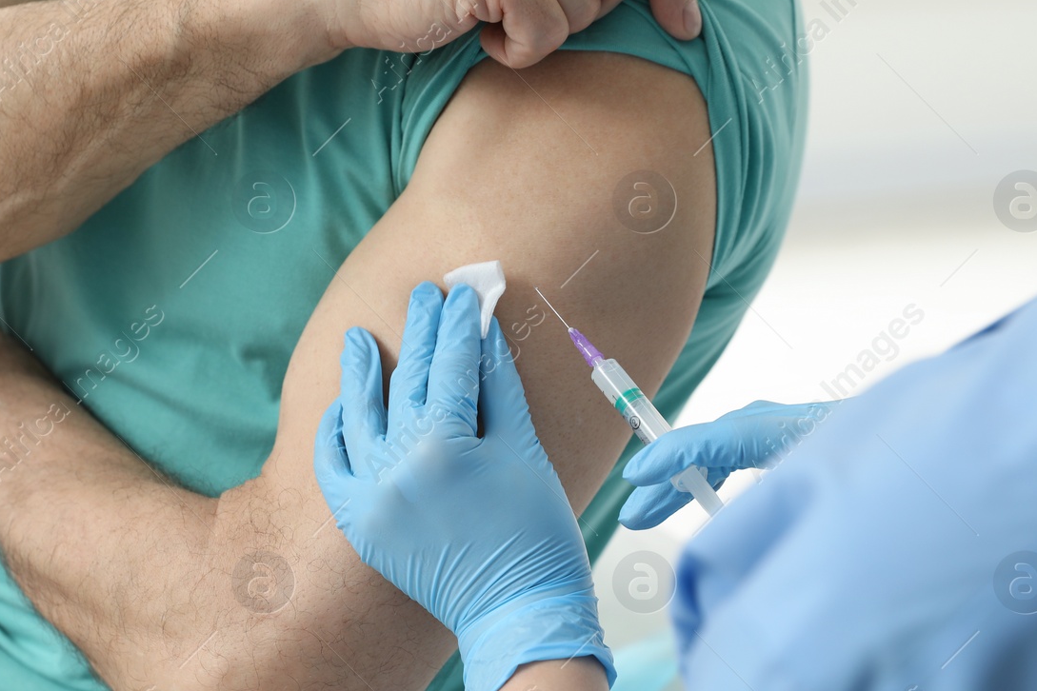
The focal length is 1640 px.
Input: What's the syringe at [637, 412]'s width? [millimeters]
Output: 13 mm
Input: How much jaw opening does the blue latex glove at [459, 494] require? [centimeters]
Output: 9.7 cm
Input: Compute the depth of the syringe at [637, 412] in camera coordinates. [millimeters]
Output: 742 mm
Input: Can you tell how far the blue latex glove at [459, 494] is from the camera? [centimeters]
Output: 74.6 cm
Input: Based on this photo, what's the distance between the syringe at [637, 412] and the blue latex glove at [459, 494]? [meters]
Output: 0.089 m
